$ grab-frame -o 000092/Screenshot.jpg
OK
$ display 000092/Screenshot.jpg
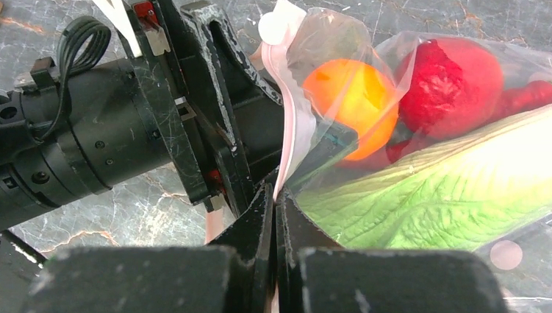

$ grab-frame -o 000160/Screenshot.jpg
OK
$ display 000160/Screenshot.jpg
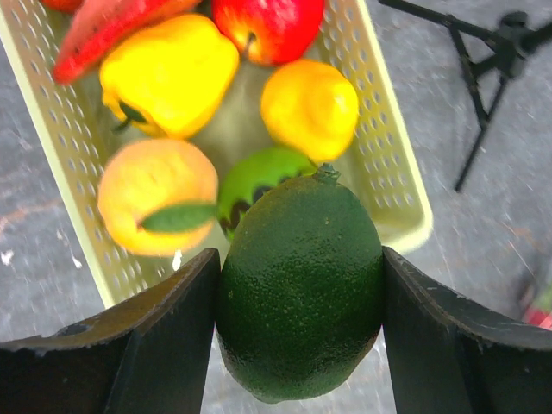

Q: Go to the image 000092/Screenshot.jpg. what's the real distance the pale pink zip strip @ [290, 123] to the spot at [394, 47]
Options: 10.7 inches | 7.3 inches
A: 7.3 inches
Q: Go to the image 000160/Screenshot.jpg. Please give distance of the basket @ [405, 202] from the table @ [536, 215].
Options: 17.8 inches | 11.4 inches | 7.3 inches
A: 7.3 inches
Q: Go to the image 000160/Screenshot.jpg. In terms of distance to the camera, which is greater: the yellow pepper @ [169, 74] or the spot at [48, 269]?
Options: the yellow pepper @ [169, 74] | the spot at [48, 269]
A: the spot at [48, 269]
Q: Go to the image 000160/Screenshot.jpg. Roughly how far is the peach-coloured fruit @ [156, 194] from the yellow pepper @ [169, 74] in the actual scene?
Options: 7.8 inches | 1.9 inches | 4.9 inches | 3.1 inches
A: 3.1 inches
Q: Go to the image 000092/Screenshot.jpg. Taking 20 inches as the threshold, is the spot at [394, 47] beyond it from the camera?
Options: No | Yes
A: No
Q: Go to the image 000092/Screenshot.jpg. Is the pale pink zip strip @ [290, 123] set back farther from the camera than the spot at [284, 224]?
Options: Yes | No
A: Yes
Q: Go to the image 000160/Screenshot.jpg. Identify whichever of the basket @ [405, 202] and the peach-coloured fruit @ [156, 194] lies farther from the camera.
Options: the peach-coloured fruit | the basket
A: the basket
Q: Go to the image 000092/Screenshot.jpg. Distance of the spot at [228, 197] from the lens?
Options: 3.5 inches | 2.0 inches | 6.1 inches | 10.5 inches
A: 6.1 inches
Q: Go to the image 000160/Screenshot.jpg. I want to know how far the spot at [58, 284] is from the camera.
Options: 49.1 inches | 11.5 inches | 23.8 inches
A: 11.5 inches
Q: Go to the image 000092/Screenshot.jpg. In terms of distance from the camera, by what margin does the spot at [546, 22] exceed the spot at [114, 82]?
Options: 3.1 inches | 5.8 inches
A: 5.8 inches
